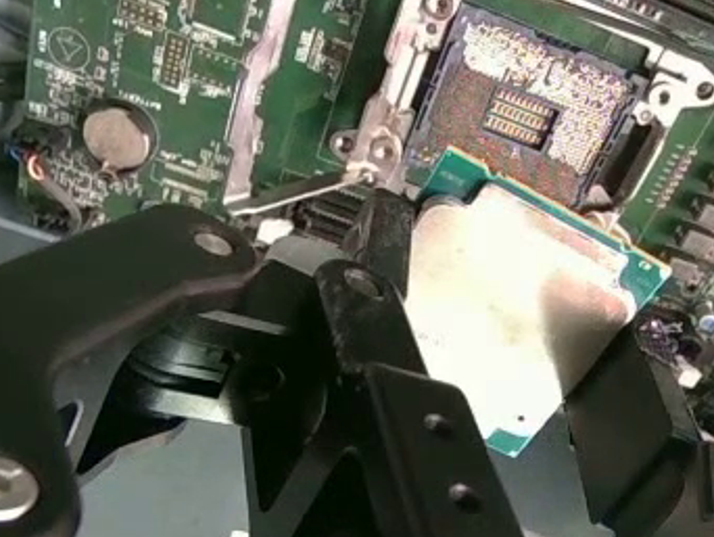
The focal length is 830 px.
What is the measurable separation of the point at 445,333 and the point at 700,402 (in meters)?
0.20

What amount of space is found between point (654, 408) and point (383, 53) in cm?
15.2

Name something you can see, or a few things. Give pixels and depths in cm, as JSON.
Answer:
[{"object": "cpu cover", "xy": [310, 78], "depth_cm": 25.4}]

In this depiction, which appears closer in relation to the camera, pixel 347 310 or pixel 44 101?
pixel 347 310

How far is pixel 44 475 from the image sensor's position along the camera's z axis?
2.66 inches

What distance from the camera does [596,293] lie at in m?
0.14

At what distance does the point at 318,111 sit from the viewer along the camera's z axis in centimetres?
25.9

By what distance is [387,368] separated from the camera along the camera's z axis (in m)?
0.09

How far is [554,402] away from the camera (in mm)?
152

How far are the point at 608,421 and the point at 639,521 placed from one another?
2.5cm

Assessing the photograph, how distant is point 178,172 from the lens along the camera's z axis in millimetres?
276

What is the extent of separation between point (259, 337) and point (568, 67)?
0.16m

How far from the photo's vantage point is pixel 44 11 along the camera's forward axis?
0.26m

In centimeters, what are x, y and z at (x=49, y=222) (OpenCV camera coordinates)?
(-10.1, -1.5, 28.9)

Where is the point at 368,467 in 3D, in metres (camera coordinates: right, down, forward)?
(0.001, 0.020, 0.084)

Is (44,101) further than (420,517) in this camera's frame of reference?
Yes

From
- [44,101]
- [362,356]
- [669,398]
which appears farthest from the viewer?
[44,101]

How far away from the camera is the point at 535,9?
23.3 centimetres
